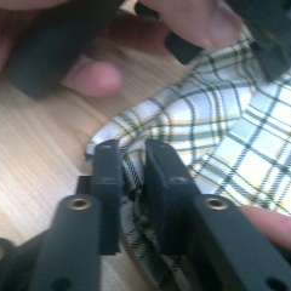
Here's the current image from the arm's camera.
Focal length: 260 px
[request] Which one is deeper in the image, pixel (285, 108) or the cloth seen at (132, 182)? Answer in a sentence.
[reply] Pixel (285, 108) is the more distant one.
[request] Between pixel (219, 142) and the cloth seen at (132, 182), how far is it, in cm? No need to be exact. Tell me briefly.
[reply] Around 5 centimeters, point to point.
[request] How far does the camera sit from pixel (225, 136), in cm? No need to be exact. Tell me briefly.
[reply] 13 centimeters.
[request] Does pixel (219, 142) fall at a range of less than 20 centimeters from the camera? Return a boolean.
[reply] True
[request] Checking: how far is pixel (160, 132) from my camera right now, in cm? No need to be exact. Tell me briefly.
[reply] Roughly 11 centimeters from the viewpoint.
[request] What's the length of the vector from pixel (32, 119) to pixel (160, 132), in cm? No need to be exact. Tell me briefly.
[reply] Straight line: 6 centimeters.
[request] Which of pixel (102, 40) and pixel (175, 141) is at the front, depth-wise? Tell me briefly.
[reply] pixel (175, 141)
